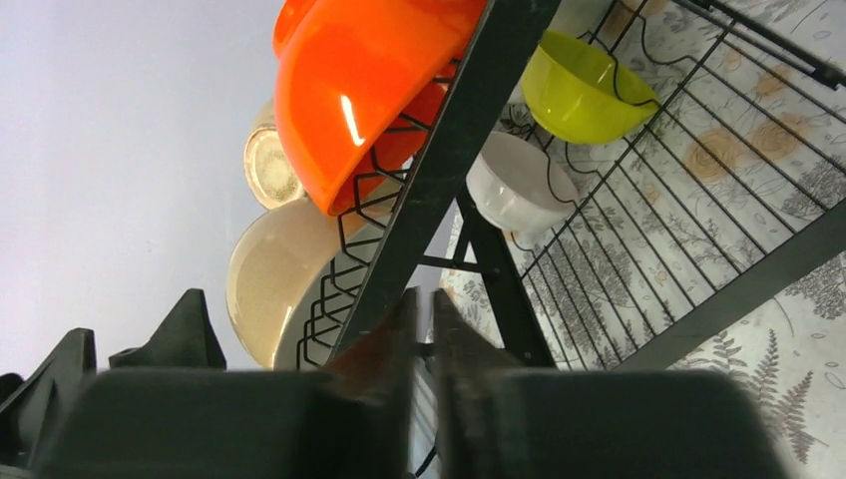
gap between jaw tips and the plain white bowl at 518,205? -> 23.8 centimeters
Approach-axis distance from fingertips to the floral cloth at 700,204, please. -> 13.8 centimeters
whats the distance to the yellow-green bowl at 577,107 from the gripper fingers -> 23.8 centimeters
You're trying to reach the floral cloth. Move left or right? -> right
